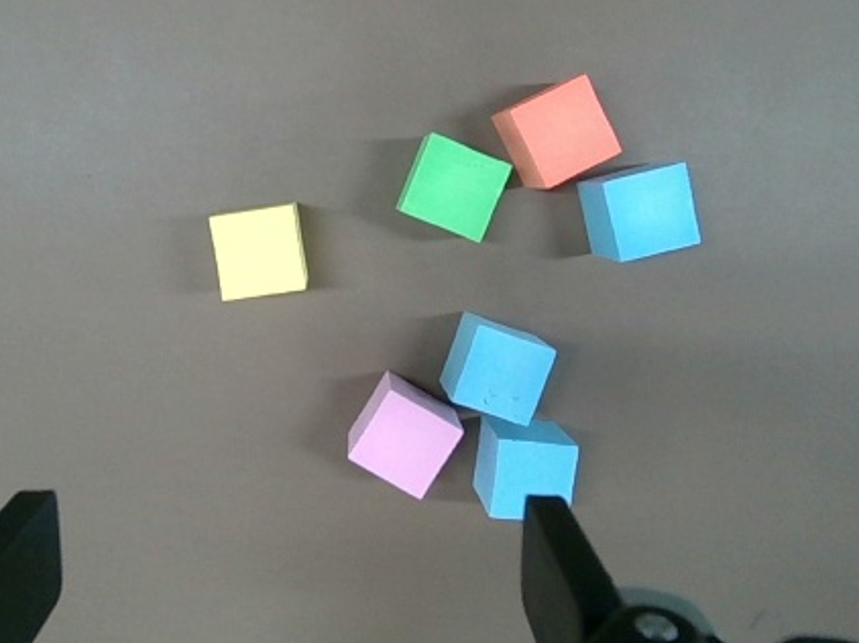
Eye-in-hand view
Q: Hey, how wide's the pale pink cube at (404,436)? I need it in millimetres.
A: 68 mm
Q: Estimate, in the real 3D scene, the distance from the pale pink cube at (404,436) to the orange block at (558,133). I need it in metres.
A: 0.244 m
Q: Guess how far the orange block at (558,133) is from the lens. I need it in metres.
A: 0.559 m
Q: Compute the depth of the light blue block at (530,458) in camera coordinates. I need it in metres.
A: 0.571 m
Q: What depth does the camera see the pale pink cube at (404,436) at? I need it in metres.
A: 0.572 m
